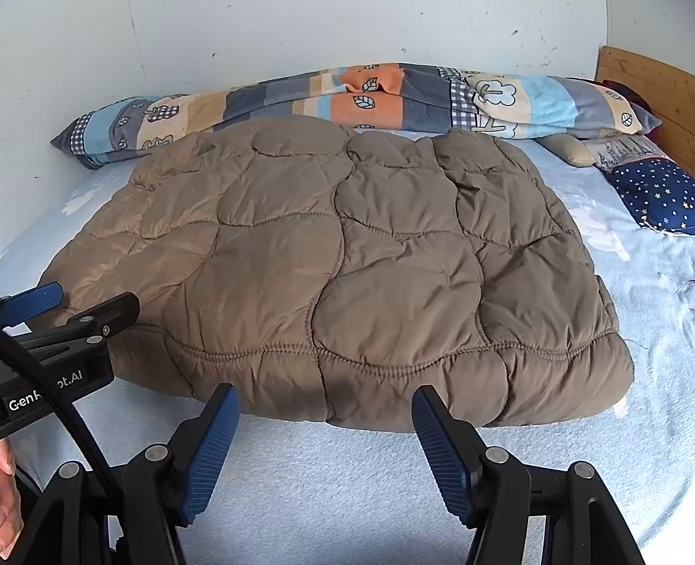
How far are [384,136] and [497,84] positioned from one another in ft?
1.810

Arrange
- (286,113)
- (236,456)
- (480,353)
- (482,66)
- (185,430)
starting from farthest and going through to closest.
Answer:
1. (482,66)
2. (286,113)
3. (236,456)
4. (480,353)
5. (185,430)

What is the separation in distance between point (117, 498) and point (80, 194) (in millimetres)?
960

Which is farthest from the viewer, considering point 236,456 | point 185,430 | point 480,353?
point 236,456

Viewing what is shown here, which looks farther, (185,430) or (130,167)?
(130,167)

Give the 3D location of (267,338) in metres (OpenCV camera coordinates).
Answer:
(-0.042, 0.029, 0.165)

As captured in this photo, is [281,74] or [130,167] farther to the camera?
[281,74]

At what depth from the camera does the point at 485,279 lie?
203 mm

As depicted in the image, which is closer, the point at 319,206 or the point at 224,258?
the point at 224,258

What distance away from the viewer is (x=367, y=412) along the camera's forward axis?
0.529ft

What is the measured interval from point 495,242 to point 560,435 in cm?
15.6

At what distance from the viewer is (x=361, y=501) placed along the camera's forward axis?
0.170 metres

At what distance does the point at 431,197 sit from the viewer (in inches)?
8.97

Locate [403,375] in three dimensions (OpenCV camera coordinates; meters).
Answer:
(0.029, 0.046, 0.156)

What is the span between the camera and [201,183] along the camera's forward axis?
0.844ft

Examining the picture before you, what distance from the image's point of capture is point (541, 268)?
189 millimetres

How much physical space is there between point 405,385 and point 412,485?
0.272 ft

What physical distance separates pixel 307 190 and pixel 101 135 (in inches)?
35.92

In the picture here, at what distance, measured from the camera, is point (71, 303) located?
0.622 ft

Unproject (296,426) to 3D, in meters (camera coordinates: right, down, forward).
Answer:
(-0.036, 0.103, 0.211)

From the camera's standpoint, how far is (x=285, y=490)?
0.176 m

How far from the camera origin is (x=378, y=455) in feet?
0.635

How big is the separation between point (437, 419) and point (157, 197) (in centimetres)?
30.5
